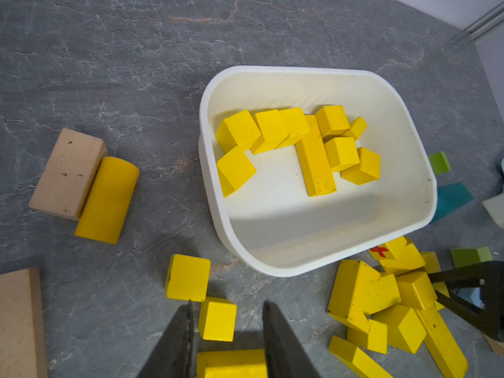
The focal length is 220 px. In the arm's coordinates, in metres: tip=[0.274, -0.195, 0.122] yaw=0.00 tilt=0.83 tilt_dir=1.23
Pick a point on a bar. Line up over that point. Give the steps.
Bar: pixel (231, 368)
Where the gripper would land: (188, 294)
Error right in the picture ≈ 0.034 m
Error up in the picture ≈ -0.049 m
Picture right, in the arm's axes = (cos(yaw), sin(yaw)) = (cos(0.00), sin(0.00)) = (1.000, 0.000)
Picture up, in the arm's axes = (-sin(yaw), cos(yaw)) = (0.000, 1.000)
Move = error right × picture right + error up × picture up = 0.034 × (1.000, 0.000) + (-0.049) × (0.000, 1.000) = (0.034, -0.049) m
New position = tip + move = (0.274, -0.195) + (0.034, -0.049) = (0.308, -0.244) m
Length of the move = √(0.034² + (-0.049)²) = 0.060 m
Lined up already (within 0.02 m)? 0.060 ≥ 0.02, so no
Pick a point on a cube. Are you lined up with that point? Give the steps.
Cube: pixel (217, 326)
Where the gripper would land: (188, 294)
Error right in the picture ≈ 0.025 m
Error up in the picture ≈ -0.023 m
Picture right, in the arm's axes = (cos(yaw), sin(yaw)) = (cos(0.00), sin(0.00)) = (1.000, 0.000)
Picture up, in the arm's axes = (-sin(yaw), cos(yaw)) = (0.000, 1.000)
Move = error right × picture right + error up × picture up = 0.025 × (1.000, 0.000) + (-0.023) × (0.000, 1.000) = (0.025, -0.023) m
New position = tip + move = (0.274, -0.195) + (0.025, -0.023) = (0.299, -0.218) m
Length of the move = √(0.025² + (-0.023)²) = 0.034 m
Lined up (within 0.02 m)? 0.034 ≥ 0.02, so no
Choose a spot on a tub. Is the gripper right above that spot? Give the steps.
Tub: pixel (315, 230)
Where the gripper would land: (188, 294)
Error right in the picture ≈ 0.147 m
Error up in the picture ≈ 0.055 m
Picture right, in the arm's axes = (cos(yaw), sin(yaw)) = (cos(0.00), sin(0.00)) = (1.000, 0.000)
Picture up, in the arm's axes = (-sin(yaw), cos(yaw)) = (0.000, 1.000)
Move = error right × picture right + error up × picture up = 0.147 × (1.000, 0.000) + 0.055 × (0.000, 1.000) = (0.147, 0.055) m
New position = tip + move = (0.274, -0.195) + (0.147, 0.055) = (0.421, -0.140) m
Length of the move = √(0.147² + 0.055²) = 0.157 m
Lined up (within 0.02 m)? 0.157 ≥ 0.02, so no
